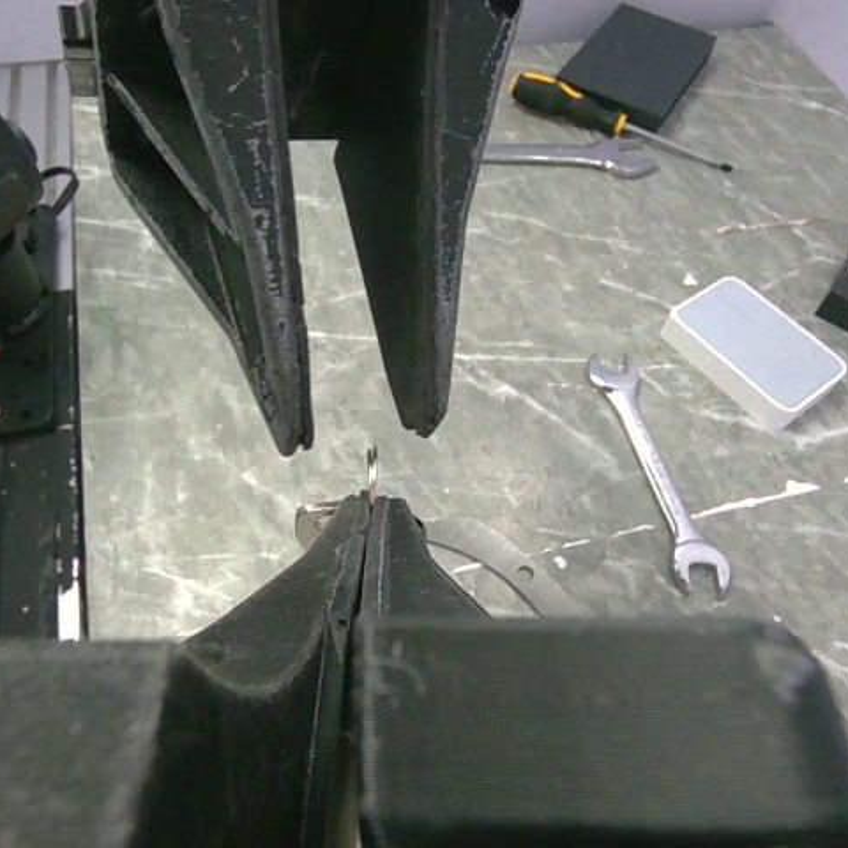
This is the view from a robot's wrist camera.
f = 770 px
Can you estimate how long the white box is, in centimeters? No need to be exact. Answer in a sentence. The estimate for the length of the white box is 10 cm.
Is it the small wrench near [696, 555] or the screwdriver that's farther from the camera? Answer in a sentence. Of the small wrench near [696, 555] and the screwdriver, the more distant from the viewpoint is the screwdriver.
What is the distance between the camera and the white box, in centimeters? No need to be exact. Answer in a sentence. The white box is at a depth of 51 cm.
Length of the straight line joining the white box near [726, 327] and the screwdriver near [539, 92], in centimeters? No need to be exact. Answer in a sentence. Taking depth into account, the white box near [726, 327] and the screwdriver near [539, 92] are 28 cm apart.
